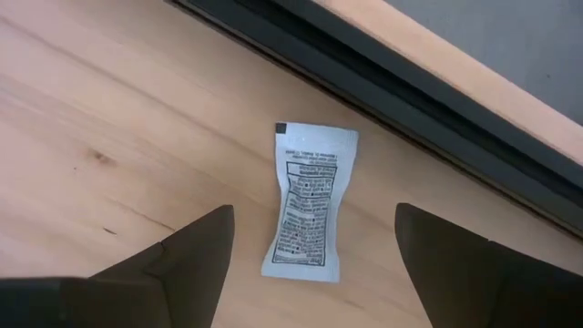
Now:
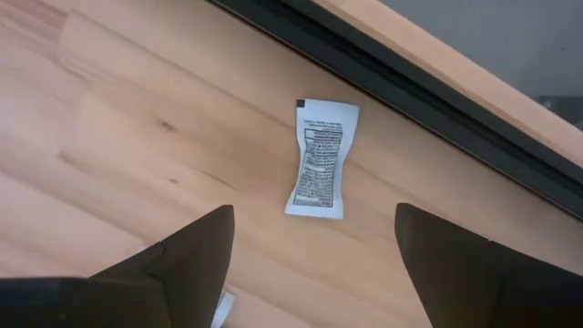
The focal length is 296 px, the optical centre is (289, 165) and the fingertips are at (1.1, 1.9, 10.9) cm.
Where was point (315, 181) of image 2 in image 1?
[302, 231]
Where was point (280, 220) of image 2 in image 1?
[255, 284]
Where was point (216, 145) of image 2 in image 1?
[168, 183]
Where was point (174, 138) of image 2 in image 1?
[111, 174]
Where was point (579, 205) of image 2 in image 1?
out of view
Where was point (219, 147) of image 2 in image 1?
[173, 185]
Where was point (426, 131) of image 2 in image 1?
[446, 164]
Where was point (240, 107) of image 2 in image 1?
[203, 135]
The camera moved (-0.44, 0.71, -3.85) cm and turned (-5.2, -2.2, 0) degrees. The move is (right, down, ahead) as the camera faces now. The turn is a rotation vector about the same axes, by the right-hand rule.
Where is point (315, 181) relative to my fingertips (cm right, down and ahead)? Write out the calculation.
Match in image 1: (302, 231)
Lens distortion: small
With the camera's turn undone = (302, 231) rotated by (5.2, 2.2, 0) degrees = (313, 203)
Shift in y = 203 − 181 = 22 px
Pixels from centre = 203 − 165 = 38 px
Depth = (focal length × move down − pixels from centre × move ahead) / shift = (296 × 0.71 − 38 × (-3.85)) / 22 = (210.16 − (-146.3)) / 22 = 356.46 / 22 = 16.2 cm
Right of the camera = (x − centre x) × depth / focal length = (315 − 289) × 16.2 / 296 = 1.4 cm
Down from the camera = (y − centre y) × depth / focal length = (181 − 165) × 16.2 / 296 = 0.9 cm
Offset = (right, down, depth) − fingertips = (1.4, 0.9, 16.2) − (1.1, 1.9, 10.9) = (0.3, -1.0, 5.3) cm
Between the fingers? no
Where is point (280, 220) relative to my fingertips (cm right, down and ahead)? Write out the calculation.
Match in image 1: (255, 284)
Lens distortion: small
With the camera's turn undone = (255, 284) rotated by (5.2, 2.2, 0) degrees = (267, 253)
Shift in y = 253 − 220 = 33 px
Pixels from centre = 253 − 165 = 88 px
Depth = (focal length × move down − pixels from centre × move ahead) / shift = (296 × 0.71 − 88 × (-3.85)) / 33 = (210.16 − (-338.8)) / 33 = 548.96 / 33 = 16.6 cm
Right of the camera = (x − centre x) × depth / focal length = (280 − 289) × 16.6 / 296 = -0.5 cm
Down from the camera = (y − centre y) × depth / focal length = (220 − 165) × 16.6 / 296 = 3.1 cm
Offset = (right, down, depth) − fingertips = (-0.5, 3.1, 16.6) − (1.1, 1.9, 10.9) = (-1.6, 1.2, 5.7) cm
Between the fingers? no
